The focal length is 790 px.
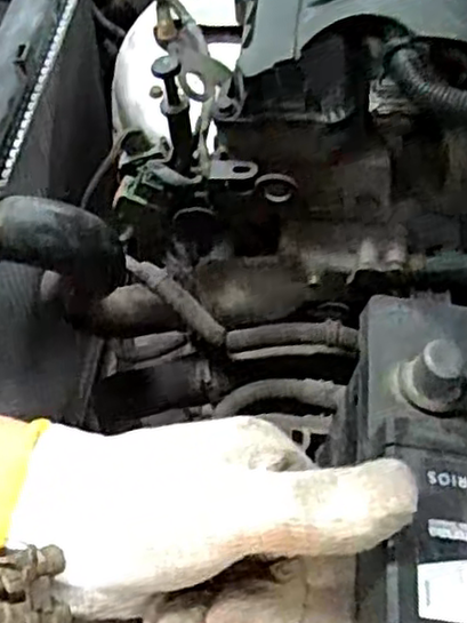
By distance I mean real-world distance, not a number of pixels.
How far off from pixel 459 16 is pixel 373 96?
67mm

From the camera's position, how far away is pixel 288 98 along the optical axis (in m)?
0.490

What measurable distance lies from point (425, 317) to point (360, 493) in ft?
0.354

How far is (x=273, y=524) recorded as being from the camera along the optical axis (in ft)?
0.865

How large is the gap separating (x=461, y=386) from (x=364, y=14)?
0.251 m

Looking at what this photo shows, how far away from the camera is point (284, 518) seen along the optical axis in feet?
0.861

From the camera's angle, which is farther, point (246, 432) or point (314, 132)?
point (314, 132)

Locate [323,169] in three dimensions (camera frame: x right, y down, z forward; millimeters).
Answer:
(60, -95, 530)

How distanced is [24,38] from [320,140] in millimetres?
250

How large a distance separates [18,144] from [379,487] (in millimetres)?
420

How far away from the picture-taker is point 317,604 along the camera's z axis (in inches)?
11.58

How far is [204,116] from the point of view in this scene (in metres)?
0.559

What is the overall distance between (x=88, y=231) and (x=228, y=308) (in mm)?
137

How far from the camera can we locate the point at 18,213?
0.488m

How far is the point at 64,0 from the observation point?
0.651 meters

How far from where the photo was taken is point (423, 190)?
0.530m

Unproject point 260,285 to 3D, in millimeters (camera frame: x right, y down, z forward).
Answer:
(20, -20, 592)

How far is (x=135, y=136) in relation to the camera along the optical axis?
0.552 metres

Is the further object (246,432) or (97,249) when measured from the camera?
(97,249)

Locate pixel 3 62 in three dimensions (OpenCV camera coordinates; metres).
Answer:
(-0.170, -0.185, 0.578)
